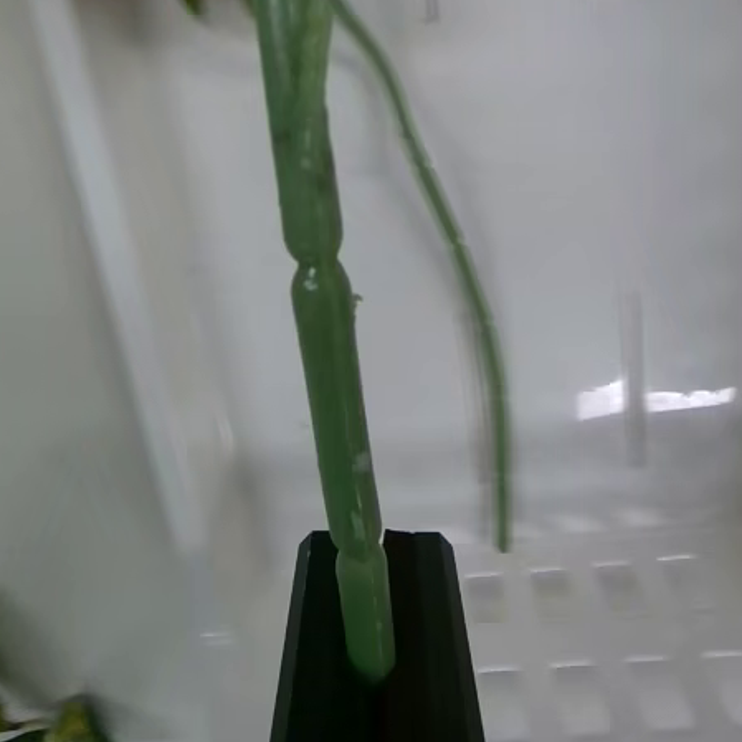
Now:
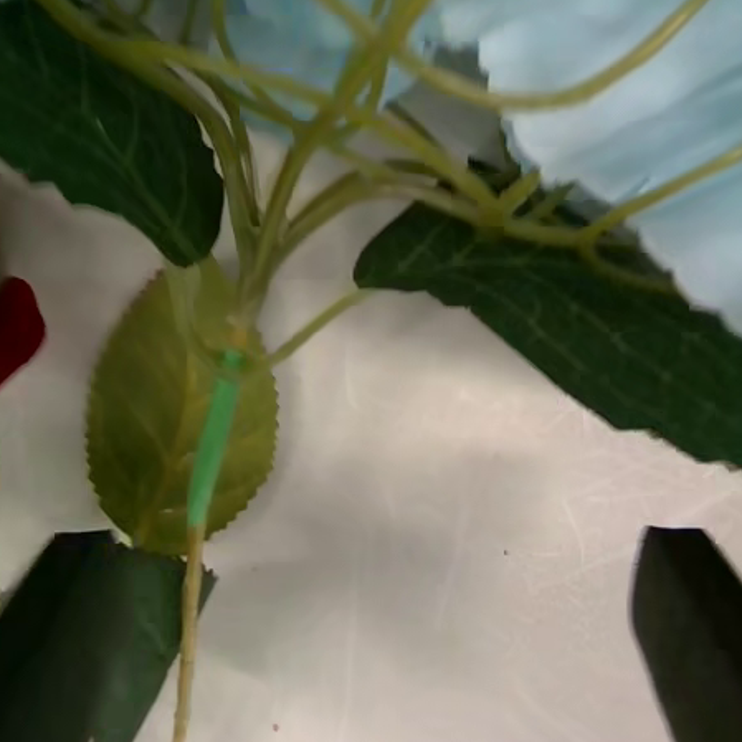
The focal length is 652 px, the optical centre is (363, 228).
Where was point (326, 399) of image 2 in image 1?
out of view
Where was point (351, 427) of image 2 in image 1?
out of view
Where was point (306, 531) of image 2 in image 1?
out of view
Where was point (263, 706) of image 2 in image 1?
out of view
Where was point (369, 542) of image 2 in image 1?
out of view
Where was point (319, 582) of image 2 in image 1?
out of view
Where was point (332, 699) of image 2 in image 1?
out of view
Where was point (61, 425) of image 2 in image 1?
out of view
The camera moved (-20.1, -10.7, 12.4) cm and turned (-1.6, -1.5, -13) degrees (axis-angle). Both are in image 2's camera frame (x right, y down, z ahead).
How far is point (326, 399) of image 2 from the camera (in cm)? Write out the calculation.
Same point in image 1: out of view, so can't triangulate
Depth: about 13.5 cm
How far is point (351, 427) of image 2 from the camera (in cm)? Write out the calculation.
Same point in image 1: out of view, so can't triangulate
Depth: about 13.6 cm
